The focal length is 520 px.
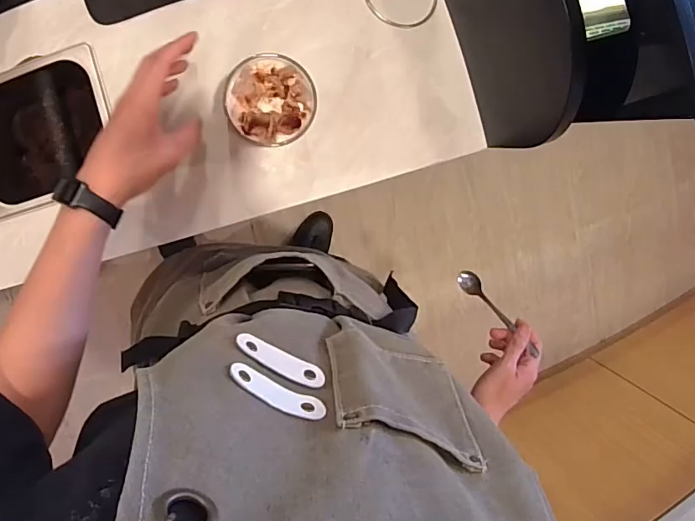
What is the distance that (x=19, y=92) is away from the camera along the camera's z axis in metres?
0.517

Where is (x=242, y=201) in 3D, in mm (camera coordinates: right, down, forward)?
(-111, -62, 534)

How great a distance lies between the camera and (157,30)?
1.562 ft

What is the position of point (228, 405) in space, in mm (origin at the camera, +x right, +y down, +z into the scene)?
(-61, 80, 268)

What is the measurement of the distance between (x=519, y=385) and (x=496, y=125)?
314 millimetres

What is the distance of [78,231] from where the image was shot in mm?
391

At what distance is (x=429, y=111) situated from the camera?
0.566 m

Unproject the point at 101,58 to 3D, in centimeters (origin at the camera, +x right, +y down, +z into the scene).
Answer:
(-24.9, -21.3, 46.6)

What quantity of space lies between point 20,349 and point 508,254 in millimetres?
1569

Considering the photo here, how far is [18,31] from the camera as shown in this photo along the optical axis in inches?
17.08

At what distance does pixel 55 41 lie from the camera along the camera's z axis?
449 millimetres

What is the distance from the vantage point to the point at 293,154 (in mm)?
537

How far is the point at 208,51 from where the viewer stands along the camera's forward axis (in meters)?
0.494

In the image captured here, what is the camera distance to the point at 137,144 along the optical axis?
408 mm

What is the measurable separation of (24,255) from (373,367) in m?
0.402
